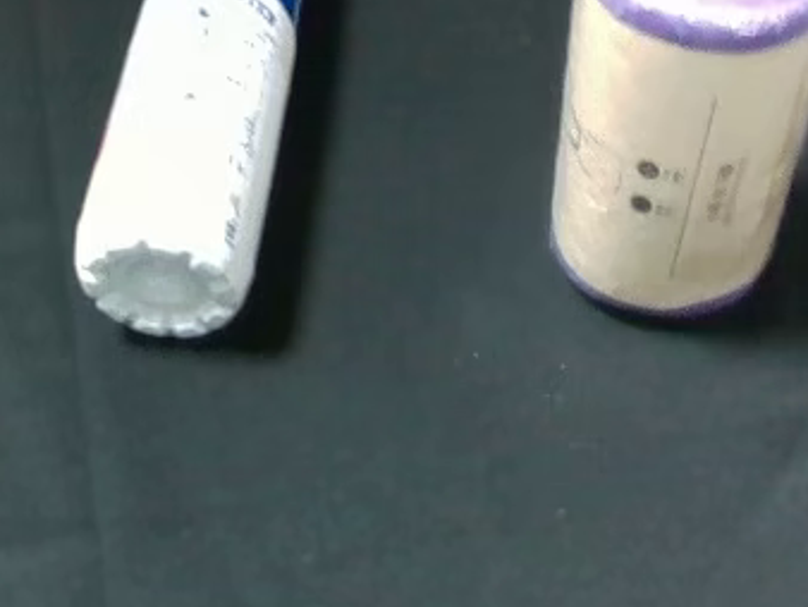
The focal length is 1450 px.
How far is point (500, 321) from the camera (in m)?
0.43
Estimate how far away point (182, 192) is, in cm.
40.2
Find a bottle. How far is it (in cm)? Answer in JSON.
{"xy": [199, 125], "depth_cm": 41.4}
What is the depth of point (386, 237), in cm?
45.1
